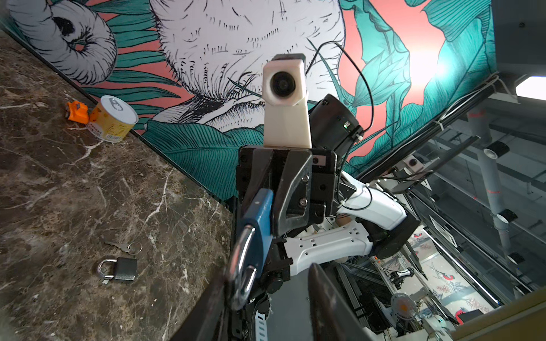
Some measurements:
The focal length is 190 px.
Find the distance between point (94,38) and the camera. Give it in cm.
47.5 cm.
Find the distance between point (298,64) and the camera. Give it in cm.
15.1 cm.
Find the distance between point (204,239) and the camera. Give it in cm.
47.8 cm.
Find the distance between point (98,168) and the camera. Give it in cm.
37.2 cm.
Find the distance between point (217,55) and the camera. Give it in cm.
51.8 cm.
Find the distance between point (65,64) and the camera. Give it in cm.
49.1 cm.
